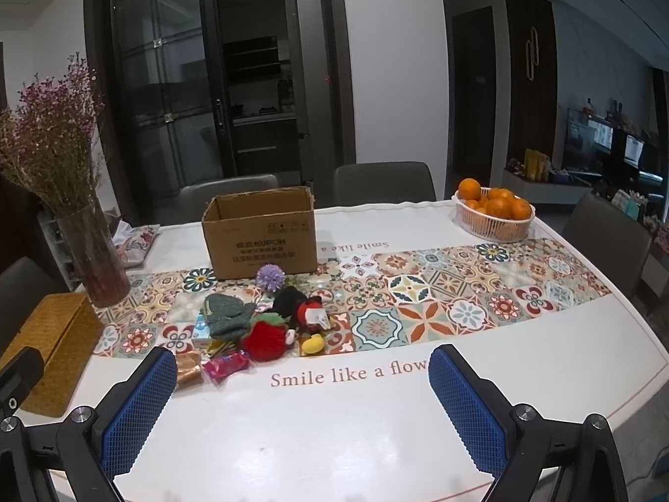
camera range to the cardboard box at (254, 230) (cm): 61.2
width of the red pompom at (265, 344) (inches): 2.8
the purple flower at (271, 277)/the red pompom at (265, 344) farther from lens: purple flower
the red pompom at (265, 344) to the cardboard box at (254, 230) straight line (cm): 24.5
